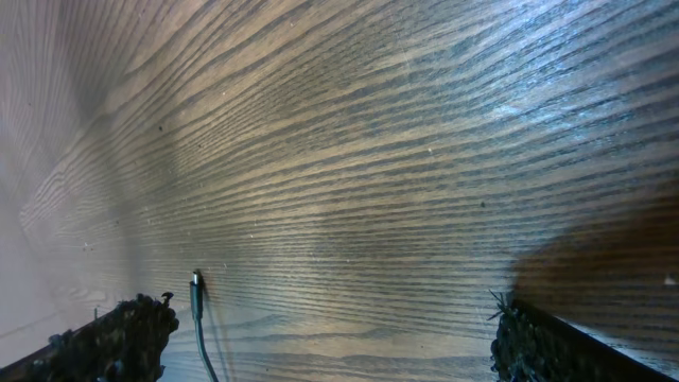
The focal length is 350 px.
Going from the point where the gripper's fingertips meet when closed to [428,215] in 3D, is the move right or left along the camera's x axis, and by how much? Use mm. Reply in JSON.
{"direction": "right", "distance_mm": 30}

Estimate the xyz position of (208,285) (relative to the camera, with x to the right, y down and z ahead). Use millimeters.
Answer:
(-87, 66, 234)

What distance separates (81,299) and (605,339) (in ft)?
2.338

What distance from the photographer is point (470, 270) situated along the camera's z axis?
109 millimetres

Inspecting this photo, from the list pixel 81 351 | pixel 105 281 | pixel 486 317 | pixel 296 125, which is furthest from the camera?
pixel 105 281

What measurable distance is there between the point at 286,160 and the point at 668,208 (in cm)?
11.9

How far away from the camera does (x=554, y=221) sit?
0.089 meters

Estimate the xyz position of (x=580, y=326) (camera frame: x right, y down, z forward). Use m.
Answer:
(0.067, 0.037, 0.093)

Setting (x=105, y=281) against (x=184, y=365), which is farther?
(x=105, y=281)

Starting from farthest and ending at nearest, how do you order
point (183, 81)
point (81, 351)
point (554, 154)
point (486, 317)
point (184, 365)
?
point (184, 365)
point (183, 81)
point (486, 317)
point (554, 154)
point (81, 351)

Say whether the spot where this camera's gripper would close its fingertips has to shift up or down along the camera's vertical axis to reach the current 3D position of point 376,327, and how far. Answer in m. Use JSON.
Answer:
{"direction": "down", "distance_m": 0.023}

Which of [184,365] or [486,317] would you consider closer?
[486,317]

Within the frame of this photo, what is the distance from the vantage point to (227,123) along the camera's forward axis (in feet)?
0.536

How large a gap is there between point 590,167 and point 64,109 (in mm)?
390

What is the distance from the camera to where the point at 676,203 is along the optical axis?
0.074 m

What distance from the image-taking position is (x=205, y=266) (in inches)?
8.93

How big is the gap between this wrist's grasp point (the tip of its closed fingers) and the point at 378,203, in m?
0.044

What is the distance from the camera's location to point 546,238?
9.2cm

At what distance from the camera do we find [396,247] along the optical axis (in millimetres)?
124

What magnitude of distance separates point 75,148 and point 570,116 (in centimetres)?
38.9

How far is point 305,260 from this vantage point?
159mm

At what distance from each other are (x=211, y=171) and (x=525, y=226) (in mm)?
152

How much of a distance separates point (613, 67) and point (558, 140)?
0.060 ft

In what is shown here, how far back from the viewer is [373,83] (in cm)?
10.9

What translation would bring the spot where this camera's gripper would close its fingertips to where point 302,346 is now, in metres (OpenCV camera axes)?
(-0.018, 0.049, 0.089)

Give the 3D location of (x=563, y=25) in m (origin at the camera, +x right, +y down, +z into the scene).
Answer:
(0.051, -0.036, 0.076)

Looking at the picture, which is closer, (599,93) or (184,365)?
(599,93)
